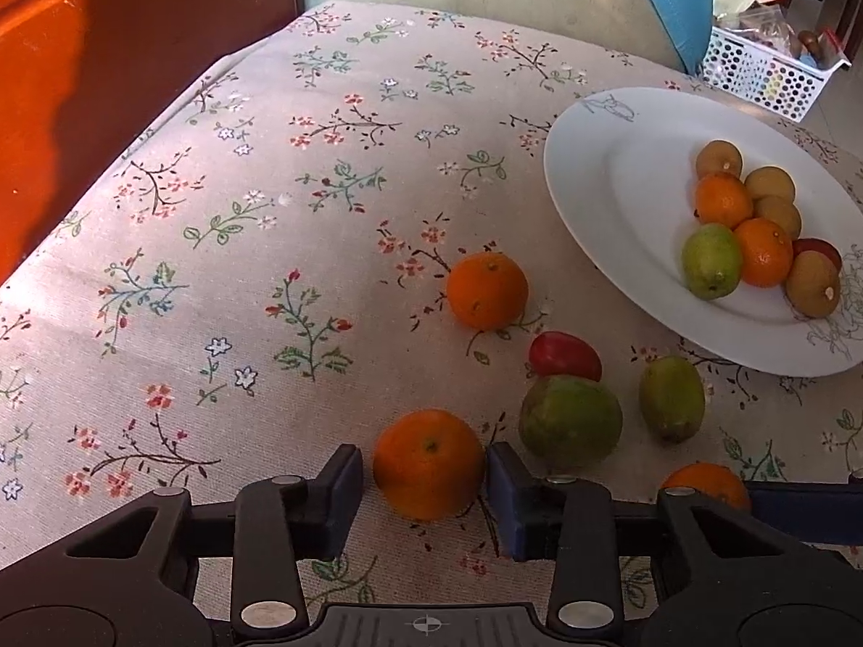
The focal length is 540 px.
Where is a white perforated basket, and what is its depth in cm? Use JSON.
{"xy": [769, 72], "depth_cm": 96.4}
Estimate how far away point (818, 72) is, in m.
0.892
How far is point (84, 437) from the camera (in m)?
0.170
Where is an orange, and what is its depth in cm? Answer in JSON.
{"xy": [428, 464], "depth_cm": 14.5}
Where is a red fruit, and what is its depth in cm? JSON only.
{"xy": [564, 355], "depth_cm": 18.4}
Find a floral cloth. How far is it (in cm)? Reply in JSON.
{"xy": [254, 261], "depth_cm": 22.6}
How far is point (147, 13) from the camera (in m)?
0.249
